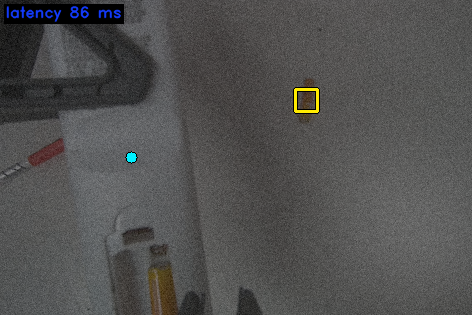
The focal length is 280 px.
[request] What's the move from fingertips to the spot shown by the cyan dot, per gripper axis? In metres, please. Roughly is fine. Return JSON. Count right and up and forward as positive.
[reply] {"right_m": -0.03, "up_m": 0.03, "forward_m": 0.03}
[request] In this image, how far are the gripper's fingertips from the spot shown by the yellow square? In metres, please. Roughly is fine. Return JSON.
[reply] {"result_m": 0.22}
